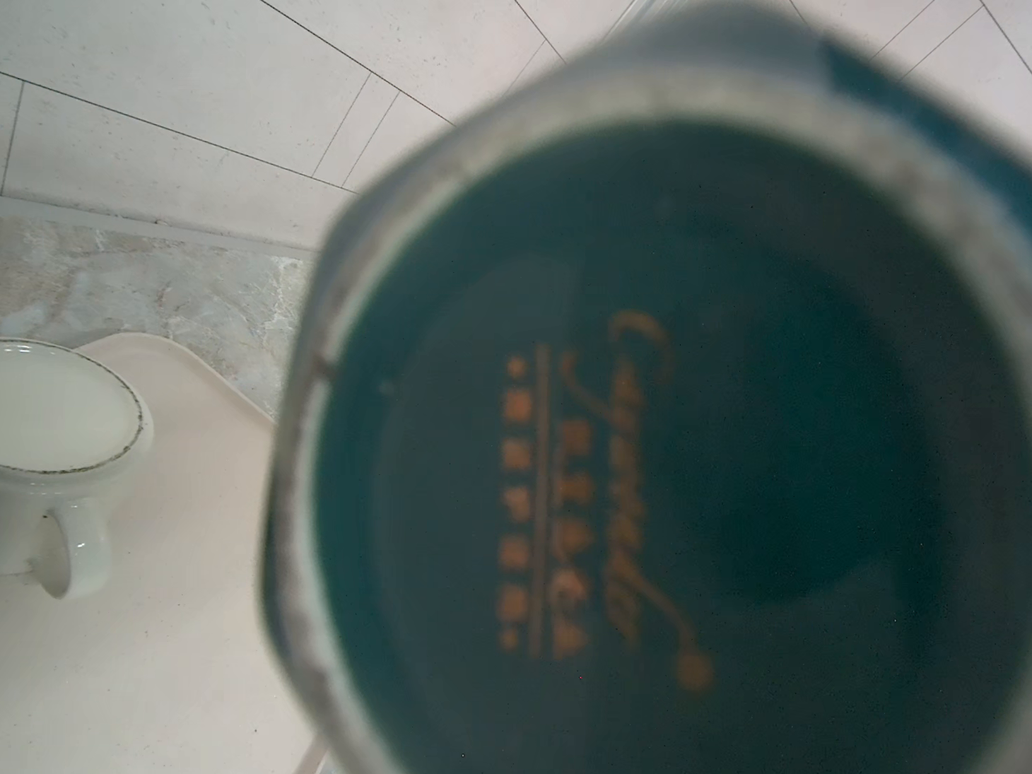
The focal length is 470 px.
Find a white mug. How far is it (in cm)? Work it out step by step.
Position in the image: (39, 422)
Opposite edges: (41, 343), (41, 584)
Apparent size = 584 - 343 = 241 px
True size: about 11.3 cm
Depth = focal length * true size / apparent size = 470 * 11.3 / 241 = 22.0 cm
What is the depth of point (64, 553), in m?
0.218
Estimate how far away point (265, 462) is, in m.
0.375
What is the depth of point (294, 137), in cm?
46.0
